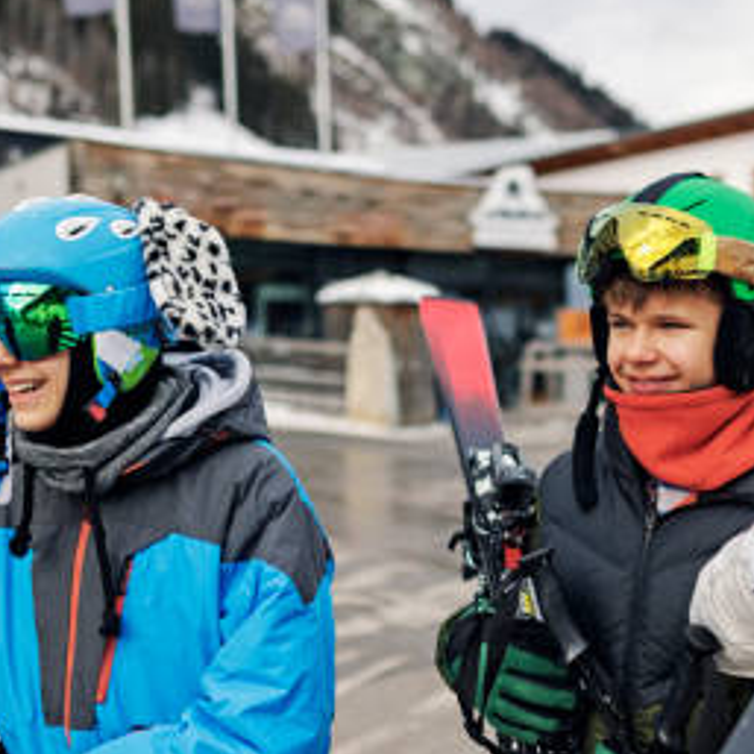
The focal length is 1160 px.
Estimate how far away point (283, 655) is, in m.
1.330
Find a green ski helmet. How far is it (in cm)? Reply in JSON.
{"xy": [699, 250], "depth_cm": 136.7}
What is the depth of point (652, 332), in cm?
142.5
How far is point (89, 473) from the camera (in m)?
1.348
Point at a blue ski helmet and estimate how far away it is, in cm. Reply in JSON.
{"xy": [83, 277], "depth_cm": 136.4}
